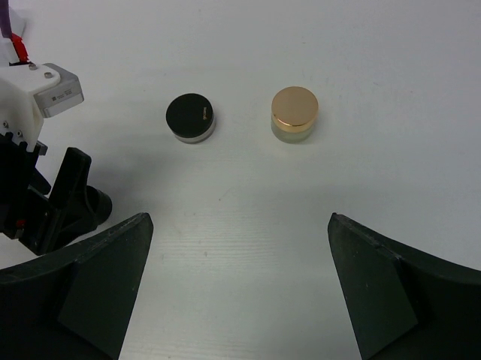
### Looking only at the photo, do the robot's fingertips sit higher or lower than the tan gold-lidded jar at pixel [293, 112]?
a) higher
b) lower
b

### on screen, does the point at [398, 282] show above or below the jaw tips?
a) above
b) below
b

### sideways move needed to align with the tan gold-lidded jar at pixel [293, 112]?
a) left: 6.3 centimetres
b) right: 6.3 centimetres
b

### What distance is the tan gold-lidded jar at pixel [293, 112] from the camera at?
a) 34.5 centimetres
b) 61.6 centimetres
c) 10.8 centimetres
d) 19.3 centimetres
a

